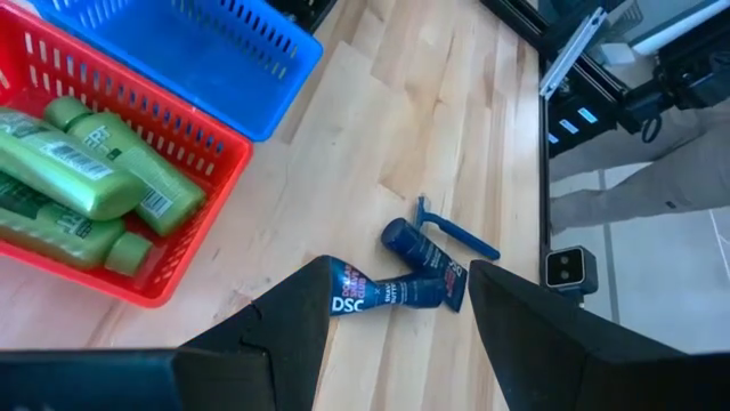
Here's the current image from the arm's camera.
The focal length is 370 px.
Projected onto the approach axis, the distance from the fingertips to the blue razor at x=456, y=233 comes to 24.4 cm.
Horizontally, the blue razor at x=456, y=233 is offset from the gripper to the right.
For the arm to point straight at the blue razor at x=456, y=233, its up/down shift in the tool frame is 9.4 cm down.
